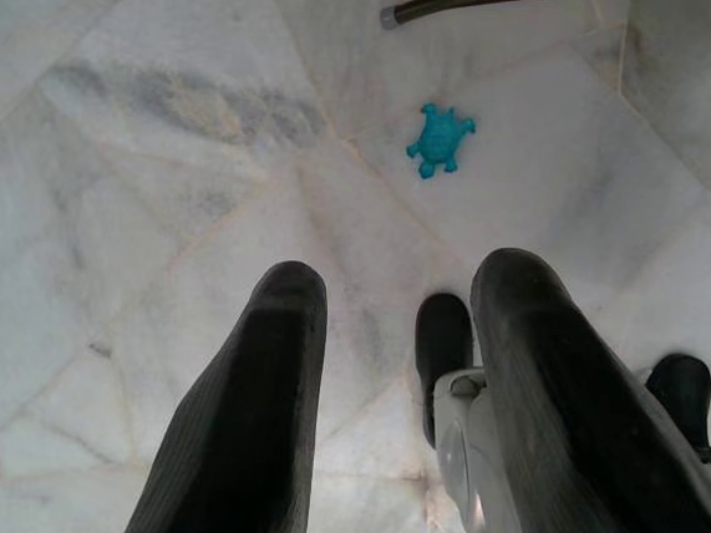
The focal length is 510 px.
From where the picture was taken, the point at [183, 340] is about 0.676 m away.
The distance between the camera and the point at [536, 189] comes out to 0.629 m.
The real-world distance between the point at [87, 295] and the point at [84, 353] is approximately 0.078 m.
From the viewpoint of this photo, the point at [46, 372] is 0.698 m away.
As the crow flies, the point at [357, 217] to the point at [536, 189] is 0.227 m.
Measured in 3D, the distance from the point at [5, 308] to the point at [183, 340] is 0.261 m.
